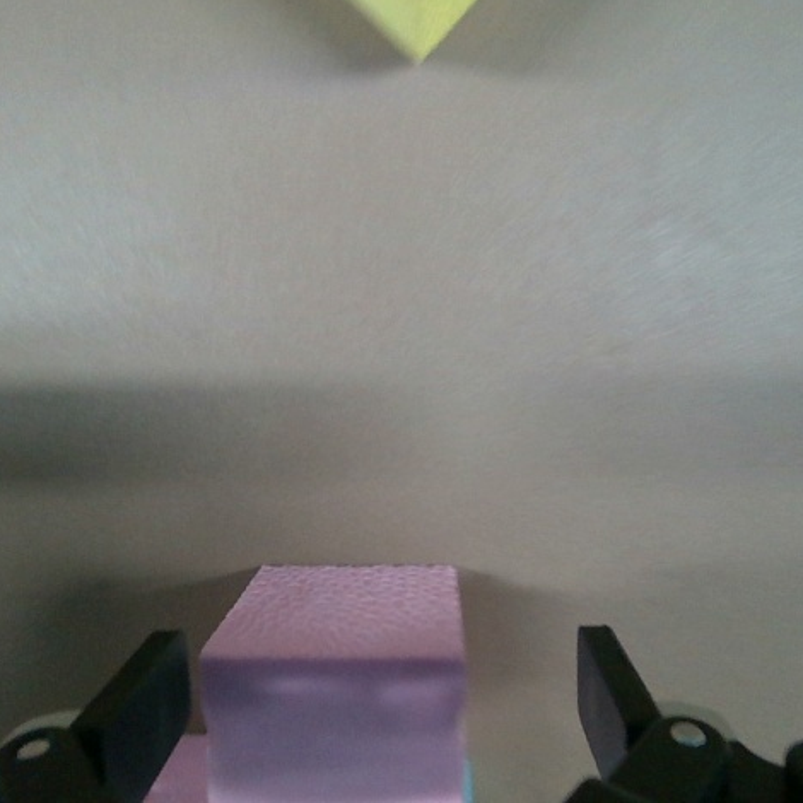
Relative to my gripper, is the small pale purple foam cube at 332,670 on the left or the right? left
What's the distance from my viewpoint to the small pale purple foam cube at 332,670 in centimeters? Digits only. 14.2
